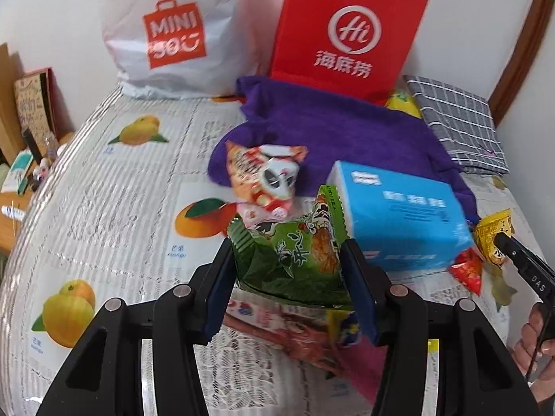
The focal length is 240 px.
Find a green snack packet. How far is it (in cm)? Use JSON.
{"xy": [286, 261], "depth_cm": 9.1}
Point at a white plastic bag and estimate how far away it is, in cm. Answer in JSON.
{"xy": [174, 21], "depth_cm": 25.0}
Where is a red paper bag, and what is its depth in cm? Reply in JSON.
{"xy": [349, 21], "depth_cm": 30.6}
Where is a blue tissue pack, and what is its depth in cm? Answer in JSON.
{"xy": [407, 222], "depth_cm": 18.9}
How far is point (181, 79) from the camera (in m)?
0.317
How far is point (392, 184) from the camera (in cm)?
21.6
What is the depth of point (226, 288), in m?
0.087
